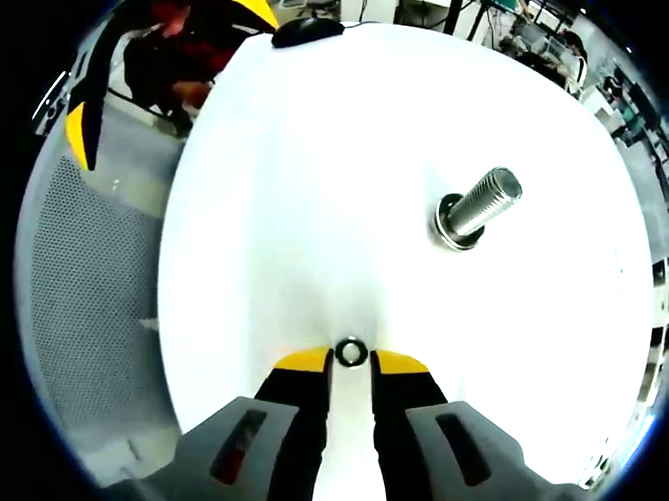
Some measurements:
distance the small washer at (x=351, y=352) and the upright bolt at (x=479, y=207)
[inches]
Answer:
4.1
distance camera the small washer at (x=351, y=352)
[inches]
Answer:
4.8
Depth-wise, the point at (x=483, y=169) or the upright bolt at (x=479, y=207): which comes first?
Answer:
upright bolt at (x=479, y=207)
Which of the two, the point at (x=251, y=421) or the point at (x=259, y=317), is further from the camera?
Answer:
point at (x=259, y=317)
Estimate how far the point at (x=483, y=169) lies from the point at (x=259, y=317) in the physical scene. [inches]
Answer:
8.0
